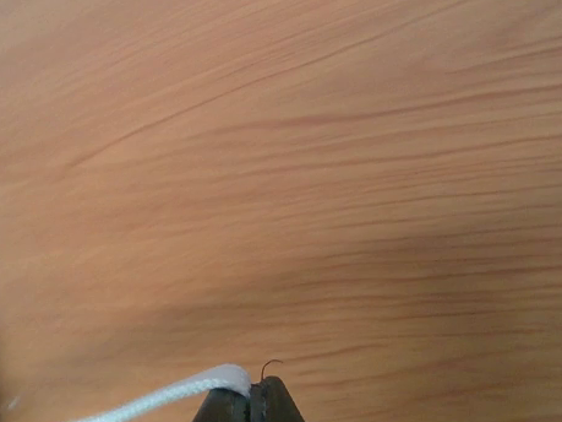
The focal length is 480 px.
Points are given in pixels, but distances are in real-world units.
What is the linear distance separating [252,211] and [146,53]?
0.361ft

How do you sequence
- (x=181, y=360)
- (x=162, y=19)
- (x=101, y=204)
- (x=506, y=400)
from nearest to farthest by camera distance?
(x=506, y=400)
(x=181, y=360)
(x=101, y=204)
(x=162, y=19)

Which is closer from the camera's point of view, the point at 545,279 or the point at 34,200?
the point at 545,279

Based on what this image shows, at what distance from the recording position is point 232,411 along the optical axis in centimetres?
7.6

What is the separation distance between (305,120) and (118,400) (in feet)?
0.41

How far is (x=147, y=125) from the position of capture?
0.21m

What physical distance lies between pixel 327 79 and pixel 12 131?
18.3cm

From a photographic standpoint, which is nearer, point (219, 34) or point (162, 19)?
point (219, 34)

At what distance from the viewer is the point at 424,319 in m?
0.14

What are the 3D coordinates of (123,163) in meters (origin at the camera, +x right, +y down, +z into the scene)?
(-0.072, -0.021, 0.213)

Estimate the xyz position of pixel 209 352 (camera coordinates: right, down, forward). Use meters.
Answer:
(-0.025, 0.049, 0.164)

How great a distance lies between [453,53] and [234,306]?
113mm

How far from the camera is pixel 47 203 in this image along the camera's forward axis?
0.23 m

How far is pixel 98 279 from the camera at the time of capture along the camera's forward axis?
19.6cm

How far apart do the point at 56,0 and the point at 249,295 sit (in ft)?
0.76

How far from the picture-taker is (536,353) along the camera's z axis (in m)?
0.13

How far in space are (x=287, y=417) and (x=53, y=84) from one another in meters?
0.25

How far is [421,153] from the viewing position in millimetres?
159

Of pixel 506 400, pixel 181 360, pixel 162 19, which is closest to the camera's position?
pixel 506 400

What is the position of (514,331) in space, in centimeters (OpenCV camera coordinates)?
(6.2, 3.2, 13.2)

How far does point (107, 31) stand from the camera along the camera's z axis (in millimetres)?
253

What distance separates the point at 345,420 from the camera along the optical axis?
14.0cm

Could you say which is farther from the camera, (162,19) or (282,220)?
(162,19)
